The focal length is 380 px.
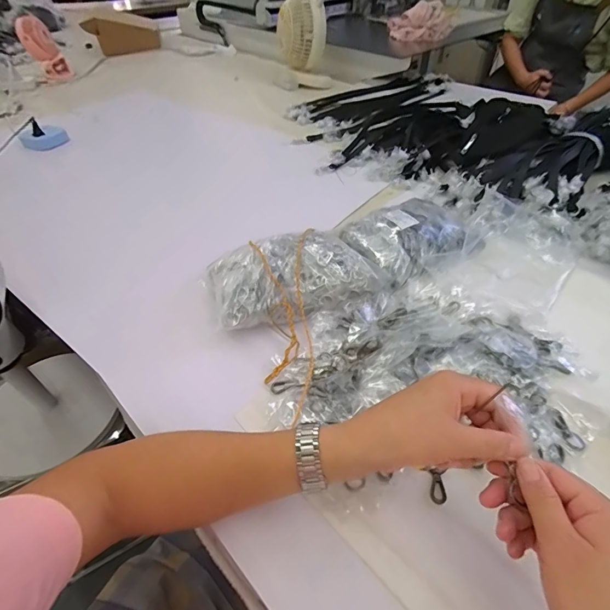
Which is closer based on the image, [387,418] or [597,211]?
[387,418]

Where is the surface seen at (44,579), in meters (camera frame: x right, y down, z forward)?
(-0.179, 0.189, 0.259)

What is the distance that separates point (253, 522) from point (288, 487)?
0.223ft

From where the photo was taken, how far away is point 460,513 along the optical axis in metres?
0.37

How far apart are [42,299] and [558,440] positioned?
1263 mm

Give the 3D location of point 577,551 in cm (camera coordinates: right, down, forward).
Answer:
(17.7, 16.0, 24.5)

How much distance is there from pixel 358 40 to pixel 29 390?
1.99 meters

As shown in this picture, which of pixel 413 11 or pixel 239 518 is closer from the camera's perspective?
pixel 239 518

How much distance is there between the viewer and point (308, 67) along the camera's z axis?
1329mm

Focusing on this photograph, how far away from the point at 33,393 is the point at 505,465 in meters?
0.92

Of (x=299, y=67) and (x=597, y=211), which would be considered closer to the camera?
(x=597, y=211)

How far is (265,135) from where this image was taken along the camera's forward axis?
110.3cm

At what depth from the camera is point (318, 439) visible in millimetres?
331

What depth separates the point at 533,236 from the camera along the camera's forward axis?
662mm

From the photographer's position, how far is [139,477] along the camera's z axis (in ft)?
1.08

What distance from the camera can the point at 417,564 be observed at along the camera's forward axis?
0.34 meters

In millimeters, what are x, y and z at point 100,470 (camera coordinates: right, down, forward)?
(-181, 146, 334)

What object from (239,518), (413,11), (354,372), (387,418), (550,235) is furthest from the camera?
(413,11)

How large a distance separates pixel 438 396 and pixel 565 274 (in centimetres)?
44.5

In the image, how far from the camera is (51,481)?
33.0 cm

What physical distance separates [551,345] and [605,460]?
0.16 meters

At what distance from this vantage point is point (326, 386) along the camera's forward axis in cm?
46.8

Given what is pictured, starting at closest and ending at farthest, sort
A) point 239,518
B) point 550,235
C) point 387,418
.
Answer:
point 387,418 < point 239,518 < point 550,235
